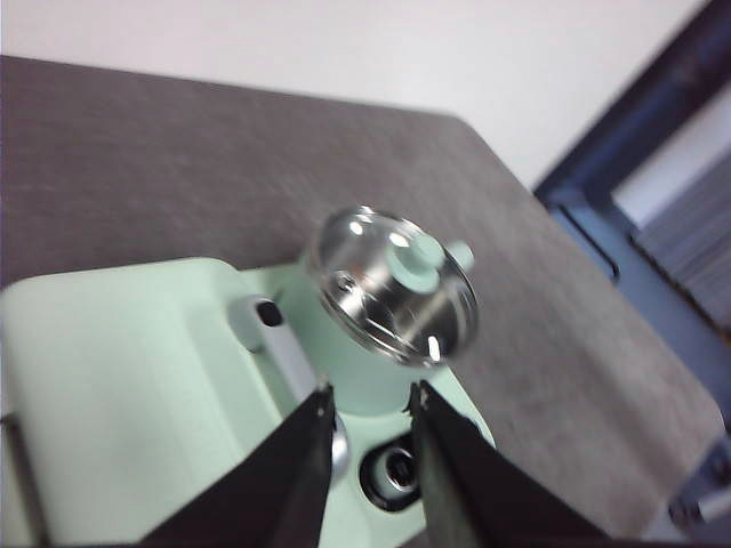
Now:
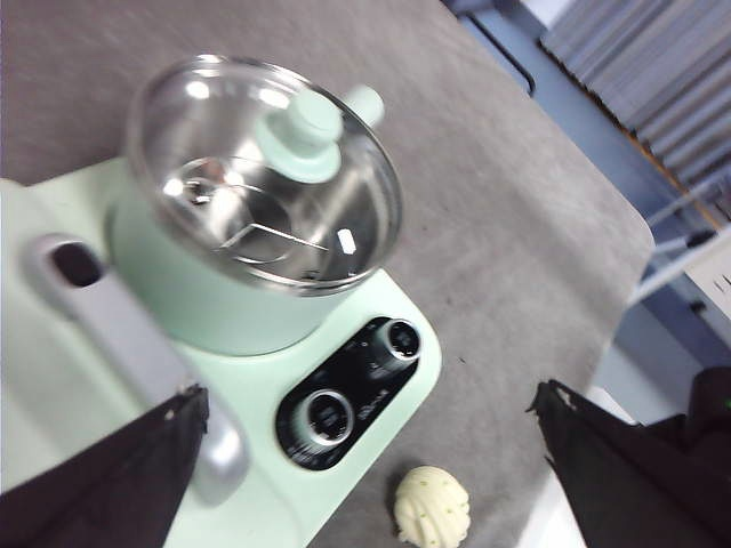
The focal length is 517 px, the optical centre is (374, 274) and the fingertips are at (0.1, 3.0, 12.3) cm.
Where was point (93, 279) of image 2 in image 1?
[277, 323]
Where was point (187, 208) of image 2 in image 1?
[337, 295]
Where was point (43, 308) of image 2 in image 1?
[238, 341]
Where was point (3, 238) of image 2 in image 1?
[221, 294]
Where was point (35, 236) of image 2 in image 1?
[242, 296]
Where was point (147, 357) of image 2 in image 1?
[301, 380]
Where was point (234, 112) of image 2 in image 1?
[372, 246]
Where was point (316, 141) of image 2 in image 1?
[425, 264]
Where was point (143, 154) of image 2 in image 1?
[317, 259]
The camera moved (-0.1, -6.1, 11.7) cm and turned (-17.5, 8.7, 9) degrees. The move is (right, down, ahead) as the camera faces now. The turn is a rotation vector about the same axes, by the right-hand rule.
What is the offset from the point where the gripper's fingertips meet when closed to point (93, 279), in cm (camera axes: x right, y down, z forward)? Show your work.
Match in image 1: (277, 323)
Lens distortion: small
With the camera's turn undone = (277, 323) rotated by (17.5, -8.7, -9) degrees = (187, 185)
Shift in x = 187 - 93 = 94 px
Pixels from centre = 187 - 374 = -187 px
Depth = (focal length * move right - pixels from centre * move ahead) / shift = (517 * (-0.1) - (-187) * 11.7) / 94 = (-51.7 - (-2187.9)) / 94 = 2136.2 / 94 = 22.7 cm
Right of the camera = (x - centre x) * depth / focal length = (93 - 374) * 22.7 / 517 = -12.3 cm
Down from the camera = (y - centre y) * depth / focal length = (279 - 274) * 22.7 / 517 = 0.2 cm
From the fingertips = (right, down, depth) - fingertips = (-12.3, 0.2, 22.7) - (0.1, 3.0, 12.3) = (-12.4, -2.8, 10.4) cm
Between the fingers? no
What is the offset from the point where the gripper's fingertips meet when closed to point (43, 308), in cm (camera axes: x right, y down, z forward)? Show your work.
Match in image 1: (238, 341)
Lens distortion: small
With the camera's turn undone = (238, 341) rotated by (17.5, -8.7, -9) degrees = (150, 210)
Shift in x = 150 - 43 = 107 px
Pixels from centre = 150 - 374 = -224 px
Depth = (focal length * move right - pixels from centre * move ahead) / shift = (517 * (-0.1) - (-224) * 11.7) / 107 = (-51.7 - (-2620.8)) / 107 = 2569.1 / 107 = 24.0 cm
Right of the camera: about -15.2 cm
Down from the camera: about 1.6 cm
From the fingertips = (right, down, depth) - fingertips = (-15.2, 1.6, 24.0) - (0.1, 3.0, 12.3) = (-15.3, -1.4, 11.7) cm
Between the fingers? no
